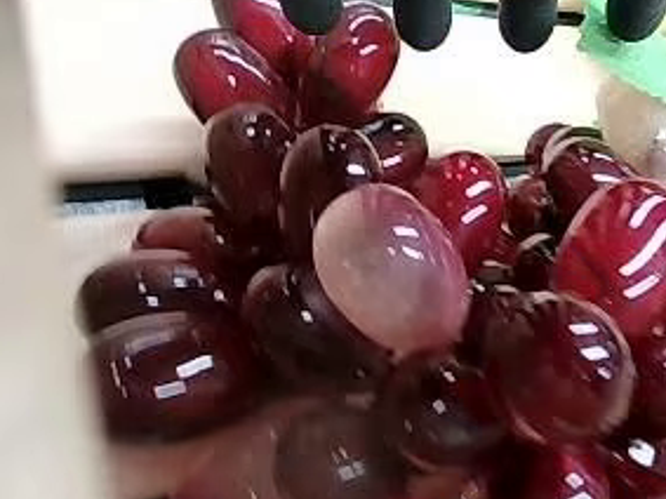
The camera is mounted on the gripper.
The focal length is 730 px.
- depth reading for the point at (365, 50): 17 cm
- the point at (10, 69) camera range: 14 cm
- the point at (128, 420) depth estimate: 12 cm
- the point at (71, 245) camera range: 18 cm
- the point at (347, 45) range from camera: 17 cm
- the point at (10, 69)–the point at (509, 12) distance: 10 cm
